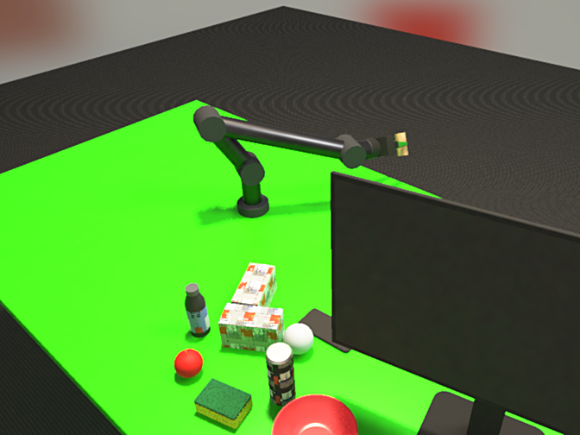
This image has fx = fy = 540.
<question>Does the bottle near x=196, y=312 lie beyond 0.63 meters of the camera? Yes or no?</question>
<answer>yes</answer>
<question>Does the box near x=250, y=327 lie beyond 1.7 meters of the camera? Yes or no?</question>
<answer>no</answer>
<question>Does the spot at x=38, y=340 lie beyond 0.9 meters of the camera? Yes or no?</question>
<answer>yes</answer>
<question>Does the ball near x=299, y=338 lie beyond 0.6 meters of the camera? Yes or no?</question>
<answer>yes</answer>
